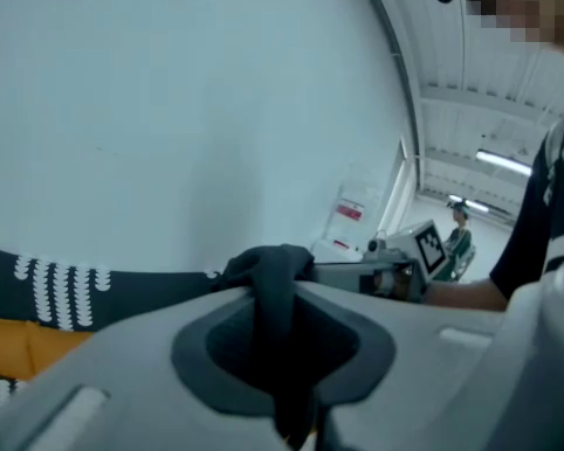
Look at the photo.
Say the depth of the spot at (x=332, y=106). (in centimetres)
Roughly 84.1 cm
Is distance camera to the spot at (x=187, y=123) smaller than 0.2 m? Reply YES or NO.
NO
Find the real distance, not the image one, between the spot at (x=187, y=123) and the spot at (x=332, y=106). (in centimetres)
Roughly 79.5 cm
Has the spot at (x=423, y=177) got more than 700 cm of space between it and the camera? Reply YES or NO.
NO
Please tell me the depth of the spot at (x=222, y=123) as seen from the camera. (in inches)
Roughly 19.8 in
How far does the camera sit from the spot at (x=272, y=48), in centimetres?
Roughly 47.6 cm
